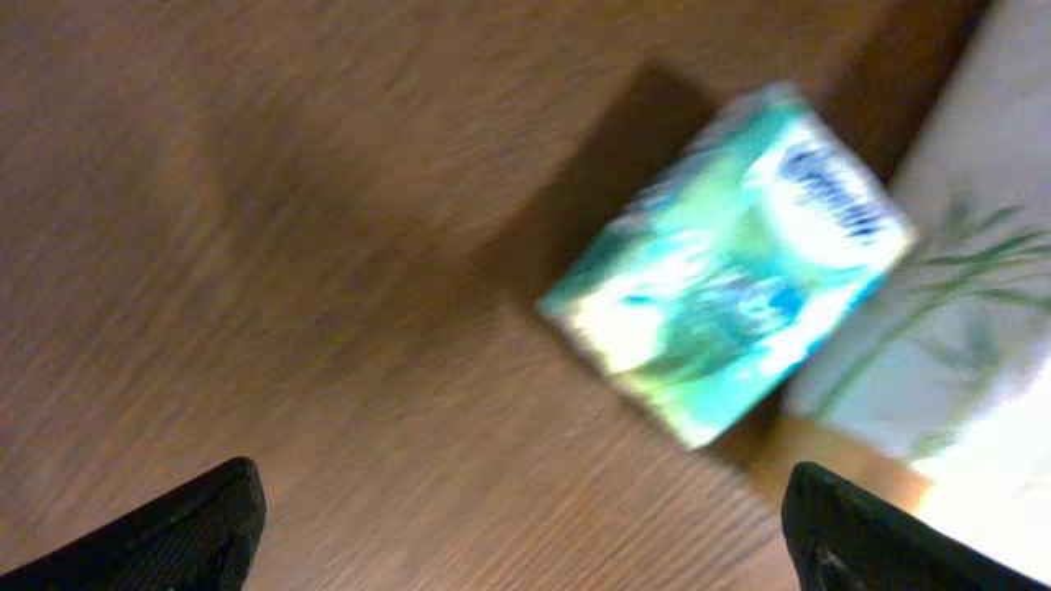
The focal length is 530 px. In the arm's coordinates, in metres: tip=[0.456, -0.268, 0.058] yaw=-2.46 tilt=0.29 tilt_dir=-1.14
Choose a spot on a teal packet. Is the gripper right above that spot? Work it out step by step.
Teal packet: at (749, 247)
Where the gripper would land: (505, 378)
Error right in the image ~ 0.052 m
Error up in the image ~ 0.042 m
Image right, in the arm's axes = (cos(yaw), sin(yaw)) = (cos(-2.46), sin(-2.46)) = (-0.777, -0.630)
Image up, in the arm's axes = (-sin(yaw), cos(yaw)) = (0.630, -0.777)
Move = error right * image right + error up * image up = 0.052 * (-0.777, -0.630) + 0.042 * (0.630, -0.777) = (-0.014, -0.065) m
Target = tip + move = (0.456, -0.268) + (-0.014, -0.065) = (0.442, -0.333) m
Length of the move = sqrt((-0.014)**2 + (-0.065)**2) = 0.066 m
Lined up (within 0.02 m)? 0.066 >= 0.02, so no
